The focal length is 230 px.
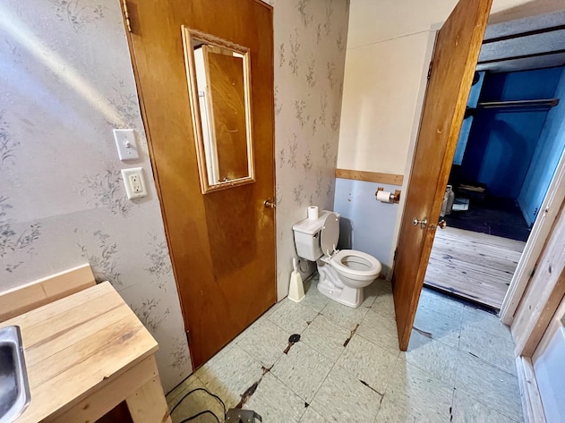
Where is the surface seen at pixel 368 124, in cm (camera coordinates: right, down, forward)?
(72, -73, 191)

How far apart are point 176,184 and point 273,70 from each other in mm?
886

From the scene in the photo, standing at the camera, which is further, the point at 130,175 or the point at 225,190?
the point at 225,190

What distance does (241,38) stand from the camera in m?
1.14

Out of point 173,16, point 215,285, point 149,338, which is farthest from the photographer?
point 215,285

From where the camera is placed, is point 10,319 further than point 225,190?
No

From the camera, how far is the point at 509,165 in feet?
14.6

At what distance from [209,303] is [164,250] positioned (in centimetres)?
46

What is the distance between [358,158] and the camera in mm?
2038

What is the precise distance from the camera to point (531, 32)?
7.27 feet

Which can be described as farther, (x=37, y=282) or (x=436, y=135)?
(x=436, y=135)

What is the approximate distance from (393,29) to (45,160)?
7.00 ft

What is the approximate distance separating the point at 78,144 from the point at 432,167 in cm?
154

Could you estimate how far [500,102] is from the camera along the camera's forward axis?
13.0ft

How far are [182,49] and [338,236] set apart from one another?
1795mm

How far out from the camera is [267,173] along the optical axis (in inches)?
58.1

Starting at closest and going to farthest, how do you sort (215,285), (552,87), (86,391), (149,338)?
1. (86,391)
2. (149,338)
3. (215,285)
4. (552,87)

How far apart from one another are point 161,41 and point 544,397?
7.49 feet

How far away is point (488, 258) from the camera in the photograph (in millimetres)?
2514

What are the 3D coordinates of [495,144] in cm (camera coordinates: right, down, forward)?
(419, -132, 448)

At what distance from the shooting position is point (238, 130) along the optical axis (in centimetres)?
125

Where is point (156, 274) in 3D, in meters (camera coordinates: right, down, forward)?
(-0.58, 0.29, 1.05)

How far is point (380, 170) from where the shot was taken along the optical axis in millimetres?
1944
